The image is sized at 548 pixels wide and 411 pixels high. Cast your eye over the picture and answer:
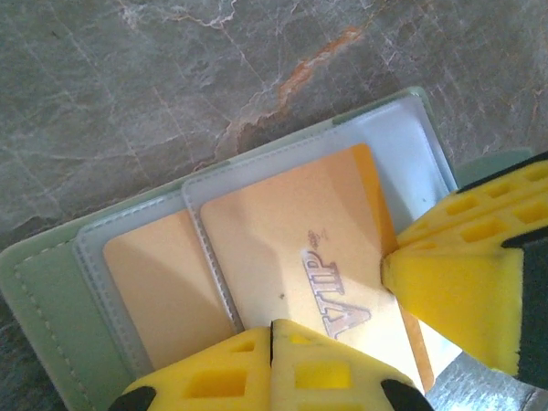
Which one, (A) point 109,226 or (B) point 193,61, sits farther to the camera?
(B) point 193,61

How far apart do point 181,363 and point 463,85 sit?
7.28 inches

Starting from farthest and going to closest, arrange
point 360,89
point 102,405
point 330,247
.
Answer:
point 360,89 > point 330,247 > point 102,405

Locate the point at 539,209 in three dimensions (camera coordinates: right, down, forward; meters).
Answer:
(0.068, 0.001, 0.091)

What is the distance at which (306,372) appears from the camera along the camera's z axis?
71 mm

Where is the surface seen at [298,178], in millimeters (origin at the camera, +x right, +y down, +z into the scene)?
(7, -8, 101)

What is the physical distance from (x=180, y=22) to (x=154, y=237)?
64 mm

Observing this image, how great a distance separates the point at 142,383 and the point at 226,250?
3.6 centimetres

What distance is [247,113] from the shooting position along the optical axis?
0.112 meters

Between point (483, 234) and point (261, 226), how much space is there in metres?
0.061

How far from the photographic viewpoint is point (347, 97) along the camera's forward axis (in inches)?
5.37

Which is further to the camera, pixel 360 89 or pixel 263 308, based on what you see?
pixel 360 89

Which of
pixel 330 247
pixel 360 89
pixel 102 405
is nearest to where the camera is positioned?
pixel 102 405

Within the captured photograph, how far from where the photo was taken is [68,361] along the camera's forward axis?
0.077 metres

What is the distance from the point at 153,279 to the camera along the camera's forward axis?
3.27 inches

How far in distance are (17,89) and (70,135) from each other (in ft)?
0.047

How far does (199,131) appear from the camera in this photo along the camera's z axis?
103 mm

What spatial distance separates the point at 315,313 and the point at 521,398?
14.8 centimetres

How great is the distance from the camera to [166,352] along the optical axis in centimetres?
8.3

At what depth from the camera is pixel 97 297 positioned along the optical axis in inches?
3.11

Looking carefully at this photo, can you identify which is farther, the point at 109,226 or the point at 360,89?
the point at 360,89

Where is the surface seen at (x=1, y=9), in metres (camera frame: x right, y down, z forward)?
(-0.062, -0.044, 0.081)

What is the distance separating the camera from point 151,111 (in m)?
0.096
